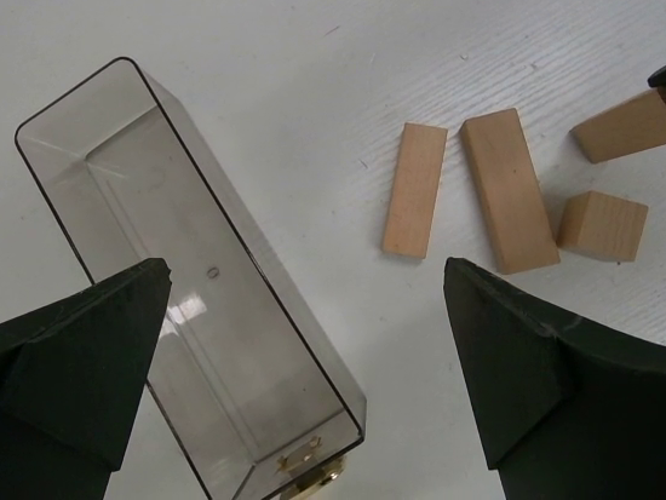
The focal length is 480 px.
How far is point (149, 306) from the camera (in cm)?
13.6
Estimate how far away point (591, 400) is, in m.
0.07
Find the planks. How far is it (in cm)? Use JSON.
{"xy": [415, 188], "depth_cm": 26.6}
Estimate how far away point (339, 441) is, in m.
0.23
